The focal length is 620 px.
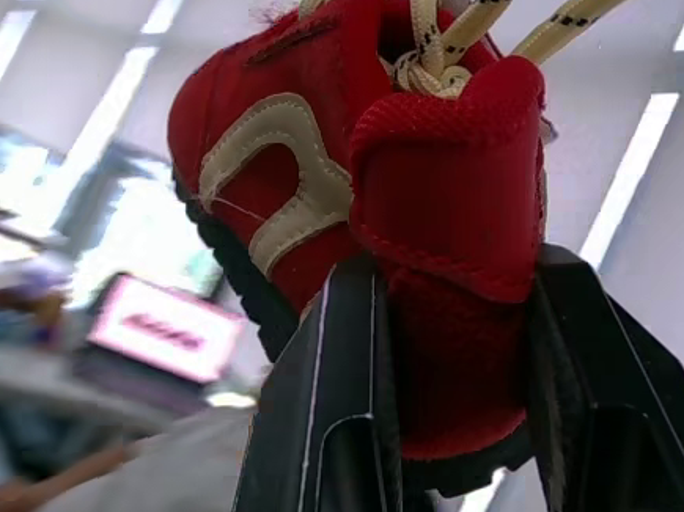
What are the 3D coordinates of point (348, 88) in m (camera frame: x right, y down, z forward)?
(0.001, -0.027, 0.099)

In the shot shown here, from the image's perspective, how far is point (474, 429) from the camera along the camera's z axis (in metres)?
0.091

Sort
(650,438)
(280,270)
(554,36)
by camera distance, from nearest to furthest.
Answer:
1. (650,438)
2. (554,36)
3. (280,270)

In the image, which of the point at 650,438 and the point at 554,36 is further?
the point at 554,36

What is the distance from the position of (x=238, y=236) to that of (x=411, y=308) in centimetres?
6.5

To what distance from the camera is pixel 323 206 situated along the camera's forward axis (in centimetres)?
11.1

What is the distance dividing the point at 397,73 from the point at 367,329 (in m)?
0.047

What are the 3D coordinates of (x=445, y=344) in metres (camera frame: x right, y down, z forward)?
(0.014, 0.012, 0.082)

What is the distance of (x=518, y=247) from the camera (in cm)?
7.7

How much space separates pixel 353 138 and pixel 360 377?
1.16 inches

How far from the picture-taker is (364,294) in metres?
0.078

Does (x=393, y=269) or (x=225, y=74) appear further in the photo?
(x=225, y=74)

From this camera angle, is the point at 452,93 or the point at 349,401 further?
the point at 452,93

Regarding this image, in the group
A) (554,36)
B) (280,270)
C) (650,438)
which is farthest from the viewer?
(280,270)

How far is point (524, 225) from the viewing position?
3.06 inches

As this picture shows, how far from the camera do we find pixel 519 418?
0.090 meters

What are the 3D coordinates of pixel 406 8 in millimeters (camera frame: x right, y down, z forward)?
(11, -42, 103)

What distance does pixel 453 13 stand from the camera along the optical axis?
0.329ft

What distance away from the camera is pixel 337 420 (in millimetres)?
63

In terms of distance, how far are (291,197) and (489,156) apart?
54mm

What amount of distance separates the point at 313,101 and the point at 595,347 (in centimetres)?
6.6

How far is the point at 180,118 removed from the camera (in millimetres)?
155

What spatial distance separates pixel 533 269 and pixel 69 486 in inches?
53.71
